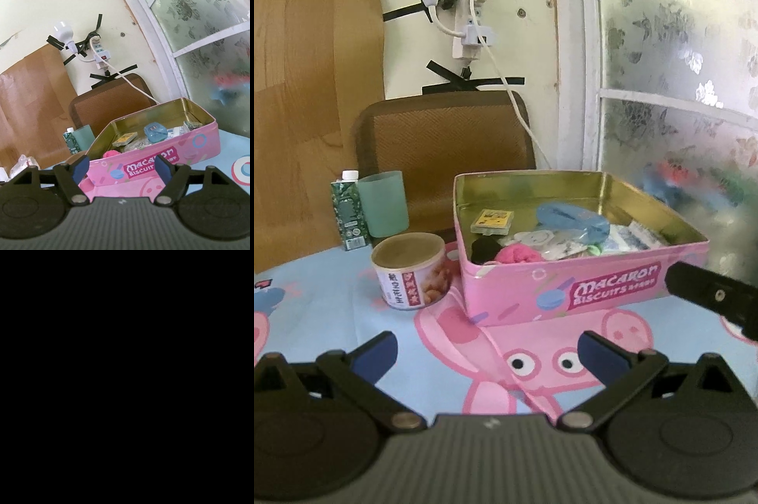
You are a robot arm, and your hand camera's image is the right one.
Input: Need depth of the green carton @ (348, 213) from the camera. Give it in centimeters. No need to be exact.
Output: 41
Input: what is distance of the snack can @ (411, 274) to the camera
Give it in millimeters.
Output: 267
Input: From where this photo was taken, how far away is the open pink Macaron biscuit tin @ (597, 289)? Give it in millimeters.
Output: 269
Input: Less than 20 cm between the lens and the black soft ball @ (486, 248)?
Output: no
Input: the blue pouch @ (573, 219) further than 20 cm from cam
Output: yes
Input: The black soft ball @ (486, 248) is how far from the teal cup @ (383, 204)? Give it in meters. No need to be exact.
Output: 0.19
